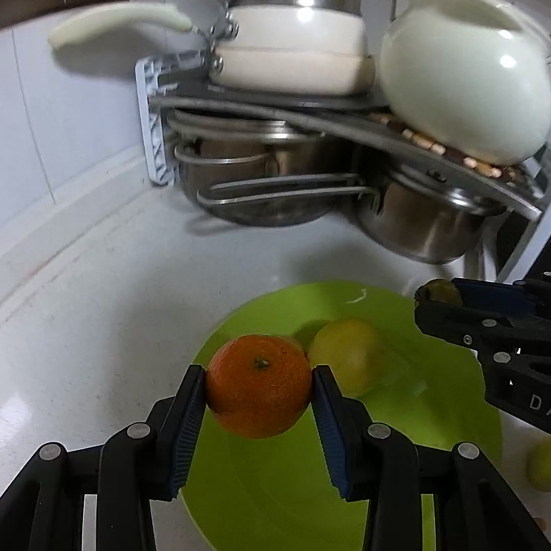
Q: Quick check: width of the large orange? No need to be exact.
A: 4 cm
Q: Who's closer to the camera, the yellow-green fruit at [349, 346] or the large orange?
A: The large orange
